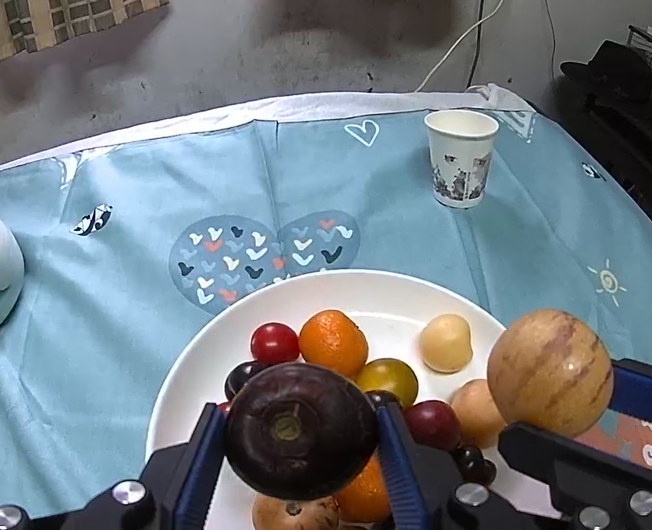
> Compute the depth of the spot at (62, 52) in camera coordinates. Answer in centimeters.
Estimated at 73.7cm.
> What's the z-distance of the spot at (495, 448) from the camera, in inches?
Depth: 9.6in.
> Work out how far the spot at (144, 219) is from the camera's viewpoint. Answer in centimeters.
Roughly 38.2cm.
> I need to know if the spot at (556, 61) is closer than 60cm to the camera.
no
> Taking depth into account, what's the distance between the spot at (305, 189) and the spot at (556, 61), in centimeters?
It comes to 111.4cm.
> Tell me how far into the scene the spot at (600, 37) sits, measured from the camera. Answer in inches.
About 39.1in from the camera.
